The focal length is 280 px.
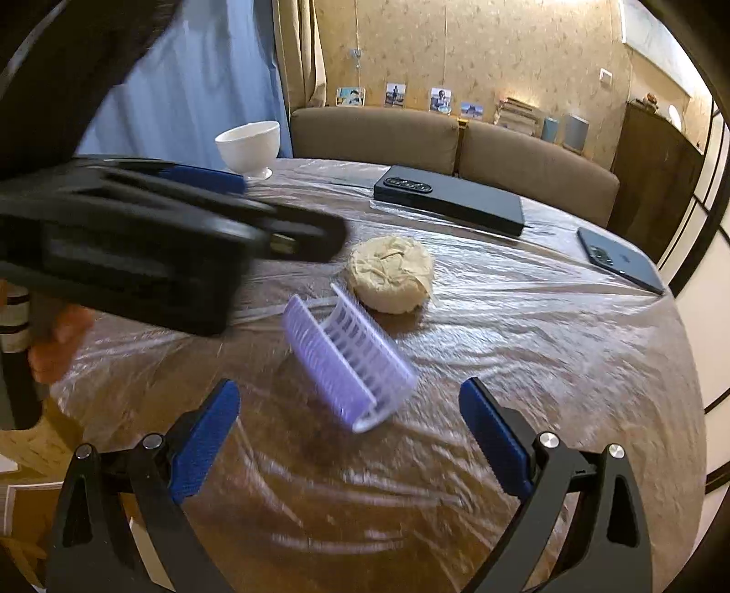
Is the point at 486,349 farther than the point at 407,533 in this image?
Yes

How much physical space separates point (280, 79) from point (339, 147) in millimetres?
541

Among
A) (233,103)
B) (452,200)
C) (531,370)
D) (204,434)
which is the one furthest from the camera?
(233,103)

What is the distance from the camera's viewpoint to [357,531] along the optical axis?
3.56 inches

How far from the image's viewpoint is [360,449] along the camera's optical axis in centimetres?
11.6

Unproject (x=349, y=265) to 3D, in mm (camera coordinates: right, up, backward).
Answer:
(-2, 26, -167)

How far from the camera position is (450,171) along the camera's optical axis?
1265mm

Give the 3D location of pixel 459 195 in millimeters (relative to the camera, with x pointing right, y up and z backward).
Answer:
(101, 107, -236)

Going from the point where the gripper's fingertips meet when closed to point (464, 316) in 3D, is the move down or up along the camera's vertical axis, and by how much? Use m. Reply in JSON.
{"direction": "up", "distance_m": 0.032}

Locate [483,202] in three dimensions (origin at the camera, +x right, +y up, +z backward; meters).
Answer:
(0.122, 0.099, -0.228)

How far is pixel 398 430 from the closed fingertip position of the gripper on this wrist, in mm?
30

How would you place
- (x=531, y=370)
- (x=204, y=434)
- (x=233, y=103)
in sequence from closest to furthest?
1. (x=204, y=434)
2. (x=531, y=370)
3. (x=233, y=103)

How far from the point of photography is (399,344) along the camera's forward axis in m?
0.152

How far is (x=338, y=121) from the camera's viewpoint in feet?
4.124

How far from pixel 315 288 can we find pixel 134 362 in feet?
0.452

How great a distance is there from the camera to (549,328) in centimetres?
15.3

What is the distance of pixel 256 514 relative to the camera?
95 mm

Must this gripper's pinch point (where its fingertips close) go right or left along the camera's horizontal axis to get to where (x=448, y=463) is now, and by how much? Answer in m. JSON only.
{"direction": "right", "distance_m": 0.042}

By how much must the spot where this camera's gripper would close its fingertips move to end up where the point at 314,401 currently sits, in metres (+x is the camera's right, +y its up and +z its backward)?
(-0.020, -0.009, -0.003)

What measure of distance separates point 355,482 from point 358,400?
0.040 metres

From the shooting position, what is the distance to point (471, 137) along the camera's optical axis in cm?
110.6

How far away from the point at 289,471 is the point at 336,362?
0.184 ft

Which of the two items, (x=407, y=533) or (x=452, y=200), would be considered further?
(x=452, y=200)

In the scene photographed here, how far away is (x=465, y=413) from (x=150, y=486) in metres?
0.114

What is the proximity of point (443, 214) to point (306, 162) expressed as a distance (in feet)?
0.686

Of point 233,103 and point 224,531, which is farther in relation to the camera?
point 233,103

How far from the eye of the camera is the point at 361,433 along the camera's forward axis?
4.76 inches
